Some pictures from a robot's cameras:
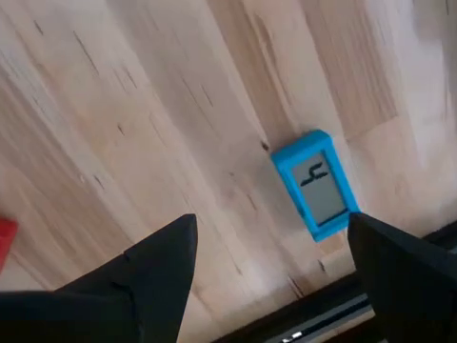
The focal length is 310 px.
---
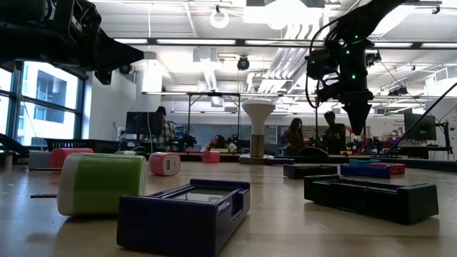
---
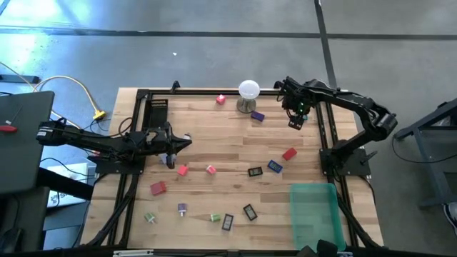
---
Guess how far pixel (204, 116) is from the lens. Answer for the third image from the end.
Approximately 170 mm
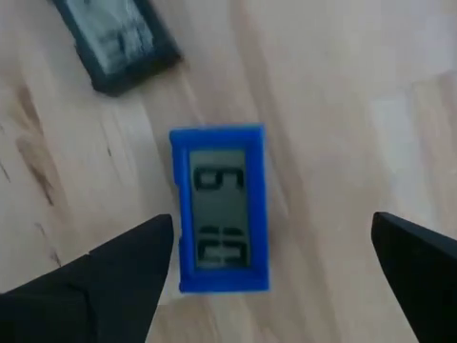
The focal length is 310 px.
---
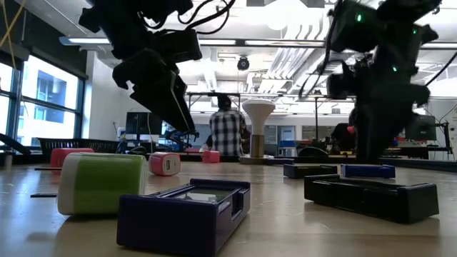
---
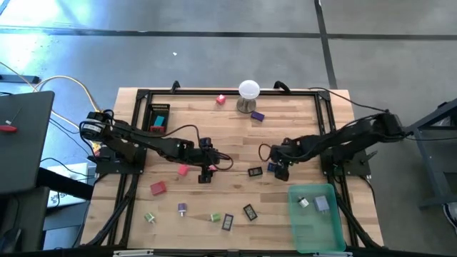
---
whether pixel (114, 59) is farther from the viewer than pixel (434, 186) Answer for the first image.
No
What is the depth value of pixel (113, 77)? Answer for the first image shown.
Approximately 158 mm
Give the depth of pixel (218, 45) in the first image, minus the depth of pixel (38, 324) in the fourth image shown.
108 mm
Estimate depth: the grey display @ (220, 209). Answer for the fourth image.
Approximately 118 mm
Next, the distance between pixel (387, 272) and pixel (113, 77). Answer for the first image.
Approximately 146 mm
